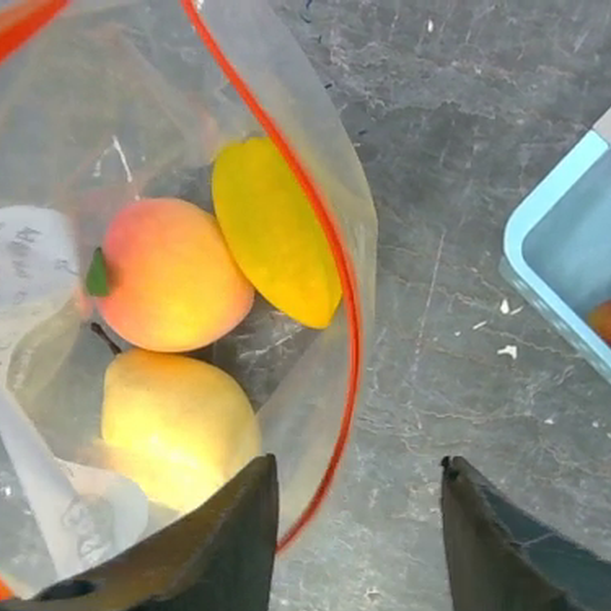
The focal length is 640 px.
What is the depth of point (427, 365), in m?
0.364
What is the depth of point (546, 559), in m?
0.087
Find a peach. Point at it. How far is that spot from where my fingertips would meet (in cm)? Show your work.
Where the fingertips would meet: pixel (358, 465), depth ≈ 14.9 cm
Peach: pixel (168, 289), depth ≈ 29.3 cm
Forward = object depth - fingertip depth = 29.3 - 14.9 = 14.4 cm
Right of the fingertips ≈ -8.9 cm
Down from the fingertips ≈ -6.5 cm
Total distance = √(forward² + right² + down²) = √(14.4² + (-8.9)² + (-6.5)²) = 18.1 cm
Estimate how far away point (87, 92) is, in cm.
35.7
